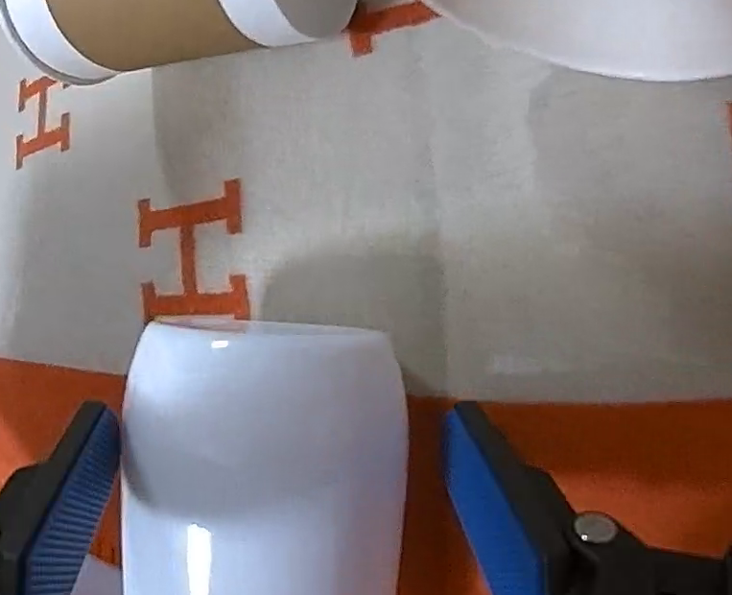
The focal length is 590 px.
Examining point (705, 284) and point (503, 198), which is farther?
point (503, 198)

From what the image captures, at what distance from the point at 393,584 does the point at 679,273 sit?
8.7 cm

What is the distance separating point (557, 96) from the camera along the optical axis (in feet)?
0.384

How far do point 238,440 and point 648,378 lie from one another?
0.266ft

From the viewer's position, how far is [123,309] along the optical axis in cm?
18.4

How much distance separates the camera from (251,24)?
11.5cm

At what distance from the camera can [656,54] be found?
0.330 feet

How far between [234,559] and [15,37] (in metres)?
0.142

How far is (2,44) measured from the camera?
0.234 m

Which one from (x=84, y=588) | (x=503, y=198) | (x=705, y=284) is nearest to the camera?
(x=705, y=284)

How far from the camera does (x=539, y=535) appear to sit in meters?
0.078

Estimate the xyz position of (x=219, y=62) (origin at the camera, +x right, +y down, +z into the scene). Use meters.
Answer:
(-0.043, -0.070, 0.162)

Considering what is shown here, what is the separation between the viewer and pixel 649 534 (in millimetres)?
109

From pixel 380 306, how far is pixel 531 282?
0.120ft

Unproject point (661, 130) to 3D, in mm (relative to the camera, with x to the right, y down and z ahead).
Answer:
(62, -32, 107)

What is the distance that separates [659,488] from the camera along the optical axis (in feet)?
0.356

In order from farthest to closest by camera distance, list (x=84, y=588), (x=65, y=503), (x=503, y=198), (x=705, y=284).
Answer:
(x=84, y=588) → (x=503, y=198) → (x=705, y=284) → (x=65, y=503)

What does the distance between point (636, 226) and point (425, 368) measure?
57 mm

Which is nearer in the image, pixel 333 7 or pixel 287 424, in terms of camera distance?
pixel 287 424

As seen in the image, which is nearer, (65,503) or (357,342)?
(65,503)

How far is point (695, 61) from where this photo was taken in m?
0.096

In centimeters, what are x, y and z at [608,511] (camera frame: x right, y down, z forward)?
(5.3, 4.6, 11.3)

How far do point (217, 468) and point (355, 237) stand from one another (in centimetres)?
6.7
